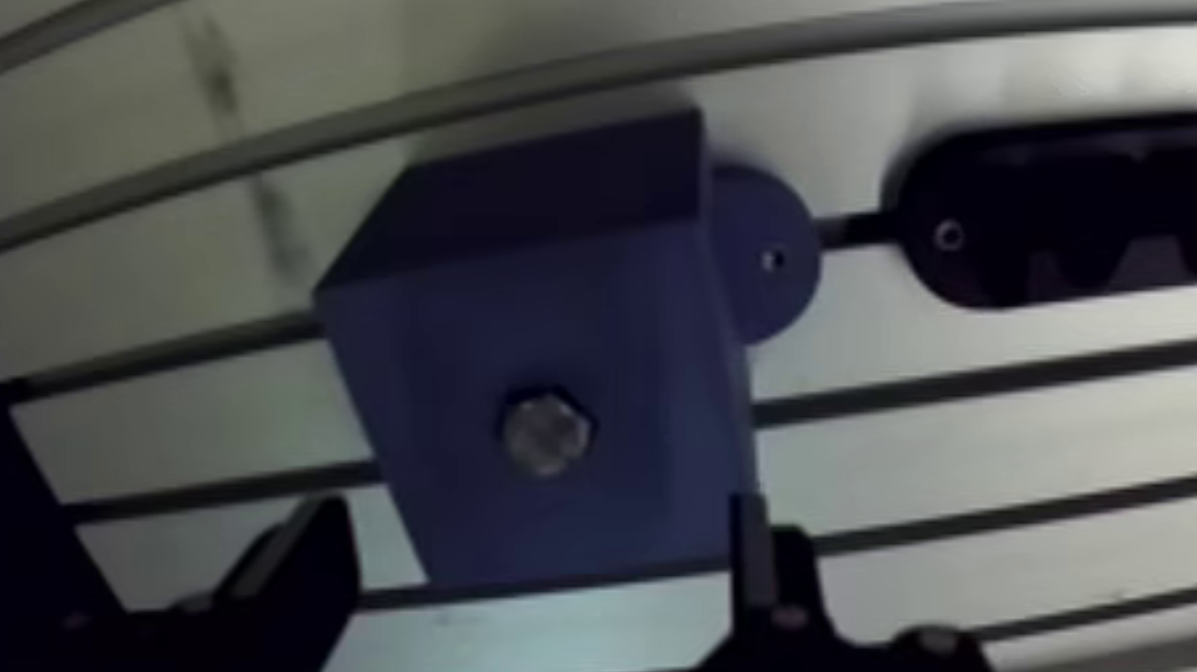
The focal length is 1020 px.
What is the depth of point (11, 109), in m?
0.220
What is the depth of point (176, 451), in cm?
28.3
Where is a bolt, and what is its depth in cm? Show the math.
Position in the image: (546, 429)
Edge pixels: (514, 401), (574, 461)
Size in the image = √((574 - 514)² + (461 - 401)²) = 85 px
True size ≈ 1.7 cm
Distance from the camera = focal length · true size / size in the image = 1020 · 1.7 / 85 = 20.4 cm
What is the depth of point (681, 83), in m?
0.228
